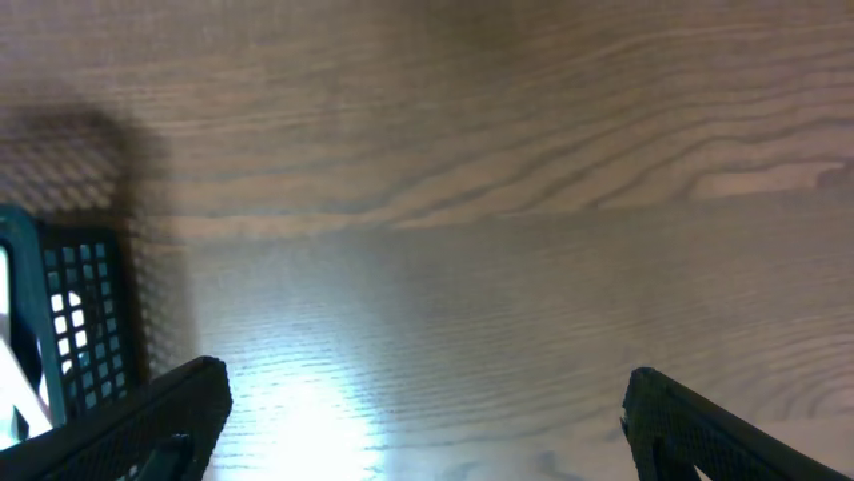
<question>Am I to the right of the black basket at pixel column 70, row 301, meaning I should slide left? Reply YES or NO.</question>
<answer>YES</answer>
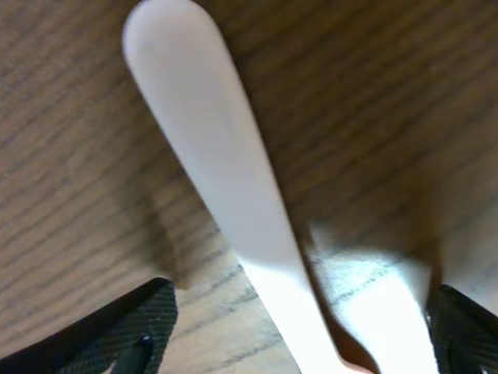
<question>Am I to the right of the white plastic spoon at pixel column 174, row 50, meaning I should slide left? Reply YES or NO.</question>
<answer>YES</answer>
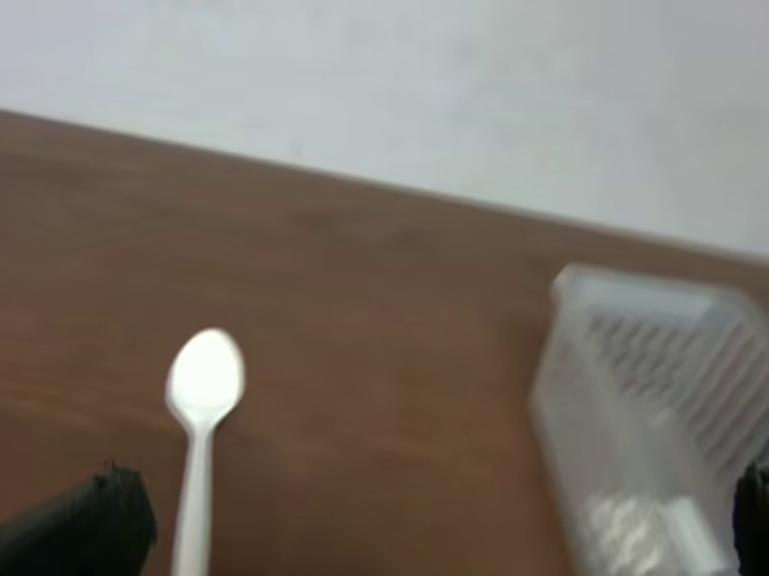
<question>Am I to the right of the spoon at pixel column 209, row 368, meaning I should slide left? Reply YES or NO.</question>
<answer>YES</answer>
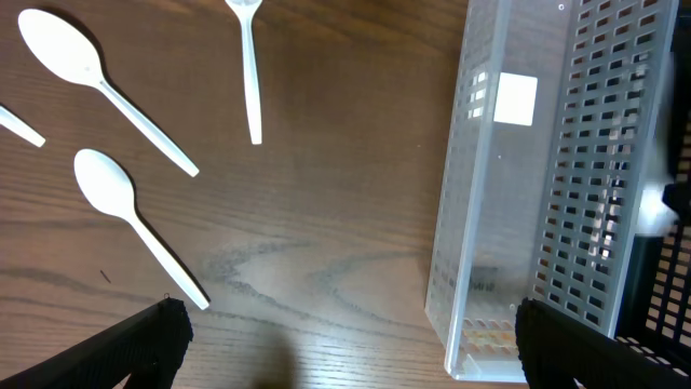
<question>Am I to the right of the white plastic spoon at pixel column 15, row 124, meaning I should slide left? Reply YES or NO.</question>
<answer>YES</answer>
